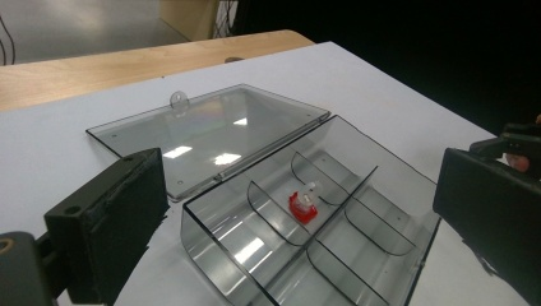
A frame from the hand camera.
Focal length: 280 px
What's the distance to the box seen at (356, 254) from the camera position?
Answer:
Approx. 21.6 centimetres.
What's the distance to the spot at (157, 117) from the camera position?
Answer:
Approx. 26.4 centimetres.
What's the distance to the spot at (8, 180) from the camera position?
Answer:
Approx. 18.1 centimetres.
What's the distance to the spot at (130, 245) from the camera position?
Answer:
Approx. 7.1 centimetres.
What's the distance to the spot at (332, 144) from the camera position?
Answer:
Approx. 28.8 centimetres.
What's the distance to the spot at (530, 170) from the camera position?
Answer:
Approx. 28.4 centimetres.
